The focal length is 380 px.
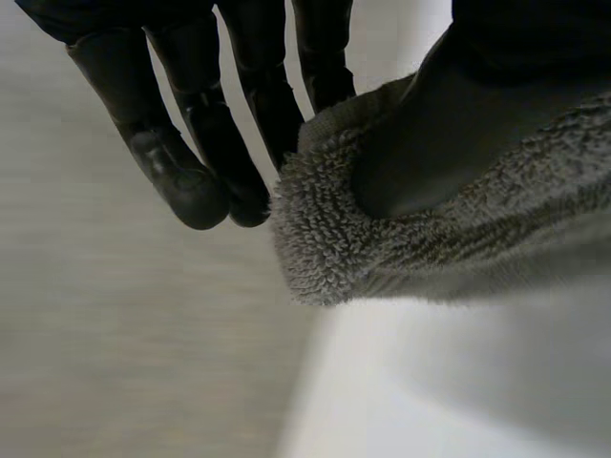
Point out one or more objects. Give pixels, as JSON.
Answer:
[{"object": "towel", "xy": [401, 239]}]

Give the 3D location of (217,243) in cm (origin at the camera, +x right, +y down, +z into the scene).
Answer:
(-12.5, 1.6, 52.6)

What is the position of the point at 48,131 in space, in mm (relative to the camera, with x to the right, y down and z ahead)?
(-332, -130, 477)

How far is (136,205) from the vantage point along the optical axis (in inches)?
19.65

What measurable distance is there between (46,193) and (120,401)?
0.914ft

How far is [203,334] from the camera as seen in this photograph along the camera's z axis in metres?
0.506

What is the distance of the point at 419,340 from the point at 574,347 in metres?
0.168

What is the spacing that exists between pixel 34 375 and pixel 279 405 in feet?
1.004

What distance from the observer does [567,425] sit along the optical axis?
0.234m

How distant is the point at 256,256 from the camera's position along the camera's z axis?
54.1 cm

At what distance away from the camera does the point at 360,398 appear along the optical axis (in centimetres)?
45.7

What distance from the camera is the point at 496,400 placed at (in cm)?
28.2

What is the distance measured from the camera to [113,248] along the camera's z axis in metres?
0.485

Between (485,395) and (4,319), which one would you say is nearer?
(485,395)

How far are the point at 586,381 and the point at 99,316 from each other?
49.8 centimetres

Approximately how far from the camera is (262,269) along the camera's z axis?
1.775 ft

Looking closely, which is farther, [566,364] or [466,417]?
[466,417]

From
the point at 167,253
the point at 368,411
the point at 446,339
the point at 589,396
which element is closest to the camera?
the point at 589,396
